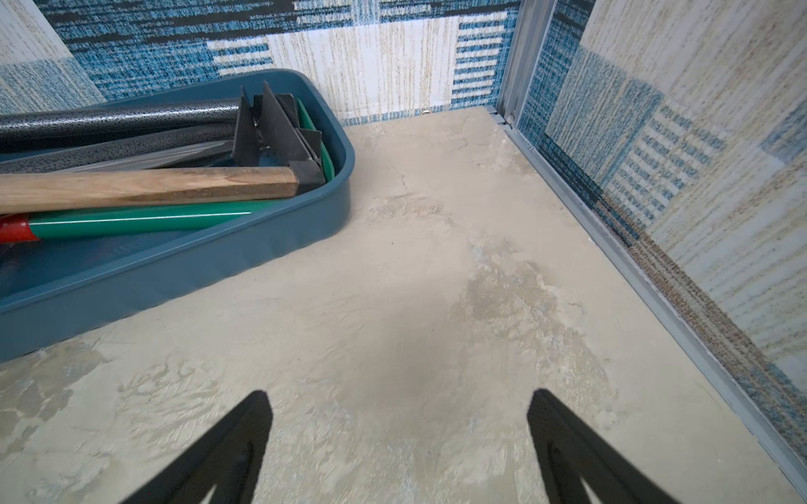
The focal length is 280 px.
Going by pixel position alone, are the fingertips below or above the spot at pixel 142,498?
Above

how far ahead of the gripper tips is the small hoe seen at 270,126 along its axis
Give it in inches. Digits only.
11.5

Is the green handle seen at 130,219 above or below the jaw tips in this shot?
Above

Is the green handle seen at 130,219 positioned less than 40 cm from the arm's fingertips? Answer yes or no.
Yes

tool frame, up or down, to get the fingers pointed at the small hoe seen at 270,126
up

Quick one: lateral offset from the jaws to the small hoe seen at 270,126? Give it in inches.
6.0 left

